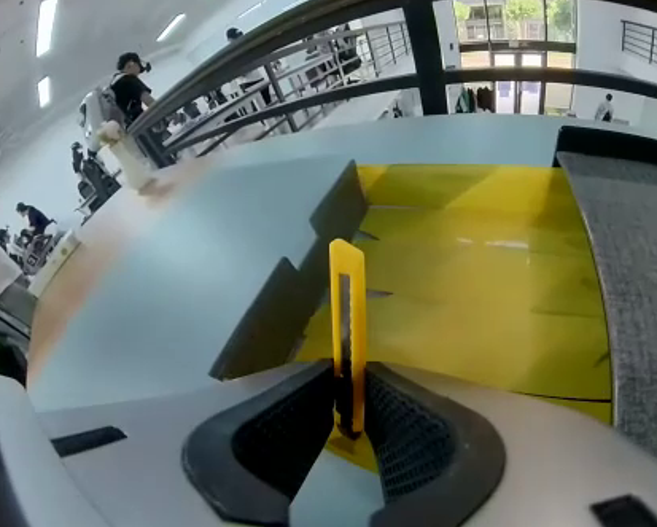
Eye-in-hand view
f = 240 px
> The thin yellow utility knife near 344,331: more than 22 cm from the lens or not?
nope
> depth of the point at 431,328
13.5 cm
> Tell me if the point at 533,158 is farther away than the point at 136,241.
nope
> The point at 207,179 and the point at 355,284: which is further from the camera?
the point at 207,179
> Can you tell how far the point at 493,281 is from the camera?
13.6 cm
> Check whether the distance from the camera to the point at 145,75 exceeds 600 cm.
nope
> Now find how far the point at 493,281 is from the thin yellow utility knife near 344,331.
10.7 cm
